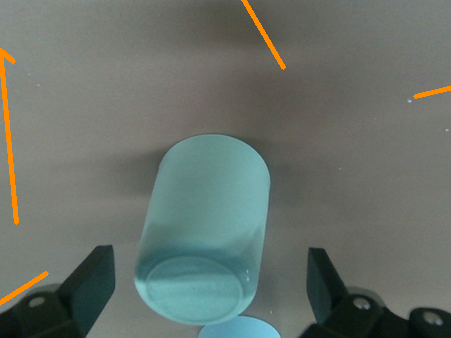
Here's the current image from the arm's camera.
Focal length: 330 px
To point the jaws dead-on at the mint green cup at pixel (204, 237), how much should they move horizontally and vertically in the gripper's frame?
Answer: left by 3 mm, then up by 20 mm
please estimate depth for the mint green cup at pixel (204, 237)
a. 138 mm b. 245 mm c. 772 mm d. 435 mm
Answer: a
